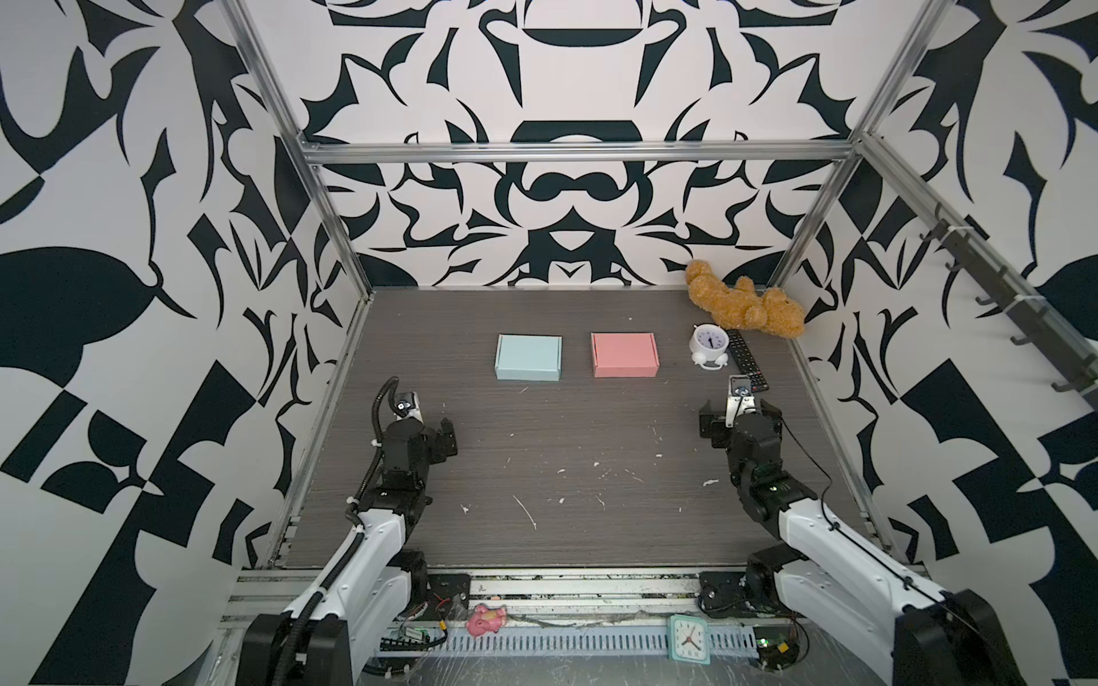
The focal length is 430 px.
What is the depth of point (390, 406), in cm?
72.8
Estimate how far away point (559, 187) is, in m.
1.047
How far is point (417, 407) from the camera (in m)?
0.789
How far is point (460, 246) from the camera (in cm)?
117.3
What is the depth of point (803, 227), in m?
1.120
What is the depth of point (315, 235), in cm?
105.3
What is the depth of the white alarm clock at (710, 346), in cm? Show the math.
Real size ≈ 12.6 cm
Opposite edges: (710, 322), (710, 370)
Size in the image = 370 − 322 = 48 px
Distance from the camera = focal length × real size / size in the image = 430 × 12.6 / 48 = 112.9 cm
